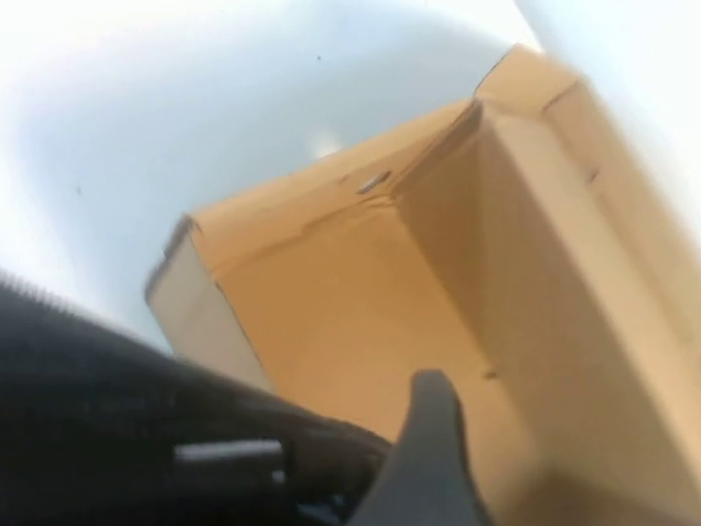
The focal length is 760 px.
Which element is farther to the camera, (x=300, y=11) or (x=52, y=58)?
(x=300, y=11)

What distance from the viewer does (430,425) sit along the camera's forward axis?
0.10 meters

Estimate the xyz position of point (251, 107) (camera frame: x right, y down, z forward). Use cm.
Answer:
(-7.4, -11.5, 56.9)

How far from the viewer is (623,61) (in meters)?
0.66

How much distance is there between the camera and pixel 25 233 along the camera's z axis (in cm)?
46.9

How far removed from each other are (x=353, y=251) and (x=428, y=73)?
0.19m

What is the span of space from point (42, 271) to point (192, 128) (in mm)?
148

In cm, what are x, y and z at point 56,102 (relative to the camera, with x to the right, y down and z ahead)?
(-19.5, -10.6, 50.9)

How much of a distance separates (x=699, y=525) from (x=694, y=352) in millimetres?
209

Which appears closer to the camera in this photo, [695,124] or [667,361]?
[667,361]

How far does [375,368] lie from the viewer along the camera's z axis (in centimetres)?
53.0

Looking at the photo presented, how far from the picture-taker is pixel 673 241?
631 mm

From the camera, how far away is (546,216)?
0.47 m

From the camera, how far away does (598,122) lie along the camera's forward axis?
633mm

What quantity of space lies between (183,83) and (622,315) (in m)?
0.34

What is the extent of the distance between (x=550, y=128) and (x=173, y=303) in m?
0.35

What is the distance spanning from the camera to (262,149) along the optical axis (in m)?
0.56

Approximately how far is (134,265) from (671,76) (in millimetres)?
448

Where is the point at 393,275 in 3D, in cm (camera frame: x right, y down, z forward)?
(3.2, 0.9, 56.5)

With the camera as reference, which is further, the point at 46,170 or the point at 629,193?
the point at 629,193

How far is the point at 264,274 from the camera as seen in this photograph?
1.706 feet
